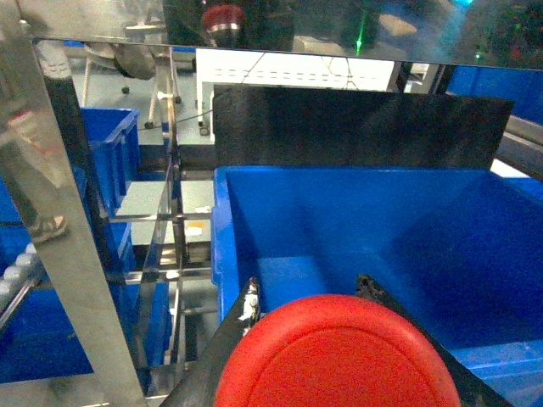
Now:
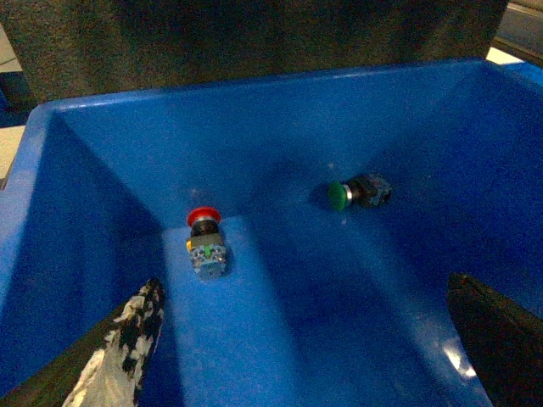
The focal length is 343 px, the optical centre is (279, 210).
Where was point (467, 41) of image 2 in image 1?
[475, 157]
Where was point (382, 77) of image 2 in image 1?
[416, 174]
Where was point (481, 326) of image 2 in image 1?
on the gripper
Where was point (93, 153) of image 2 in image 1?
[236, 198]
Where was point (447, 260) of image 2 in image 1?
[460, 305]
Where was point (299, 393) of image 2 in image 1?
hidden
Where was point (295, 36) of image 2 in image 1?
[364, 145]
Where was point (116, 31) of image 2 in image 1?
[266, 134]
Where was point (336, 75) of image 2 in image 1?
[387, 170]
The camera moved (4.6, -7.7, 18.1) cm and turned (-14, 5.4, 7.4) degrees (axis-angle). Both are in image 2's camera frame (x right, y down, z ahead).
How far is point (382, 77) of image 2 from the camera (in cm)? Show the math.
Match in image 1: (416, 174)
Lens distortion: small
Corrected for the turn = (416, 174) rotated by (14, -5.4, -7.4) degrees = (376, 72)
Parallax in x = 376 - 382 = -6 px, too small to triangulate
Depth by eye ≈ 35.5 cm
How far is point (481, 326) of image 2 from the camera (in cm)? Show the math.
Match in image 1: it moves with the camera, so can't triangulate
Depth by eye ≈ 8.8 cm
